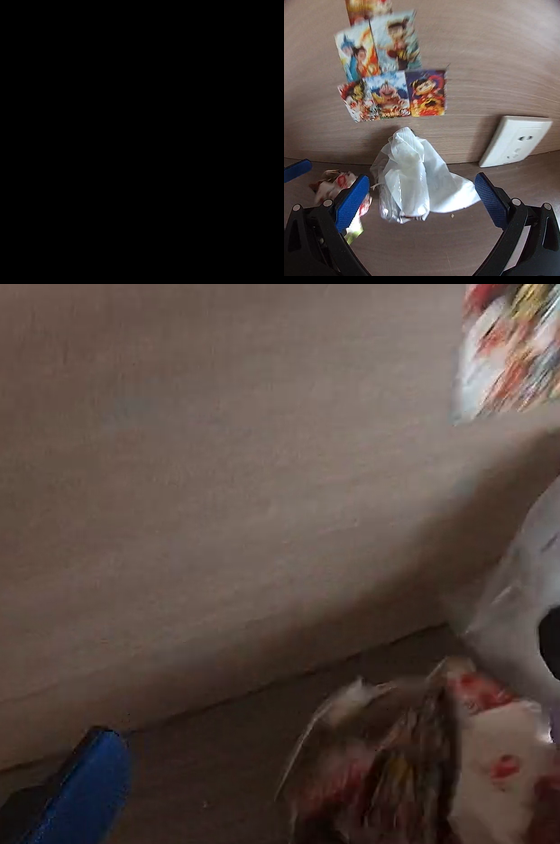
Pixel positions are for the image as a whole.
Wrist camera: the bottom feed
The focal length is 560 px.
**Question:** Depth reading at the surface at (82,596) in centimetres?
**Answer:** 11.3

**Question:** Measure the surface at (82,596) to the surface at (301,373), straight line. Use centimetres.
**Answer:** 6.3

**Question:** In this picture, how far from the camera is the surface at (301,373) in centimetres?
**Answer:** 9.7

**Question:** Compute the depth of the surface at (127,594) in camera coordinates. Use centimetres.
**Answer:** 11.8

**Question:** What's the camera depth reading for the surface at (266,800) in centimetres?
**Answer:** 13.8

**Question:** Would the surface at (209,649) be farther from the viewpoint than the surface at (239,434)? Return a boolean.
**Answer:** True

**Question:** What distance is the surface at (194,775) from the camera at in centimetres?
**Answer:** 14.3

**Question:** Straight-line distance, the surface at (266,800) to the surface at (127,594) in centimetres?
**Answer:** 6.6

